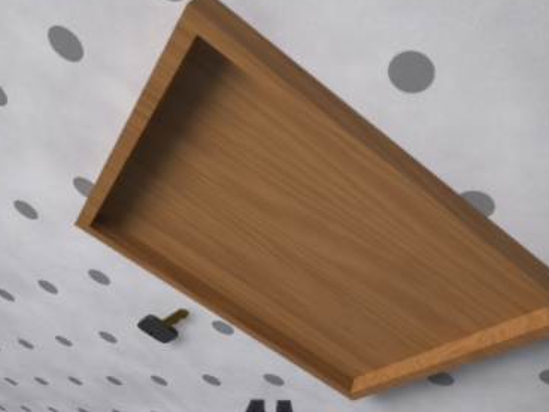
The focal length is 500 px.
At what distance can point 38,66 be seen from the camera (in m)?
0.21

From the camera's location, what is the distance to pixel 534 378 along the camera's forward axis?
245 millimetres

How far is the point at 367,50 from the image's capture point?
15.7 centimetres

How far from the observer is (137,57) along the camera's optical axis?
0.19m

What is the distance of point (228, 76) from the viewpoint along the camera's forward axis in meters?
0.18

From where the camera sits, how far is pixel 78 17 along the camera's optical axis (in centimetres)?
19.0

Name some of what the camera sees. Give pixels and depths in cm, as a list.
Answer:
- key [161, 326]: 33.9 cm
- tray [311, 220]: 21.7 cm

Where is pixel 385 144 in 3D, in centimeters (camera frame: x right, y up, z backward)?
(3.9, 2.2, -17.4)

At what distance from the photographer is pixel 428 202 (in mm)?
175

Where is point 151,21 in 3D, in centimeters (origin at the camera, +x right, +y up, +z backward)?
(-4.2, 6.5, -18.0)

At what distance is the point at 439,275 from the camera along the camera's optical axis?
8.37 inches
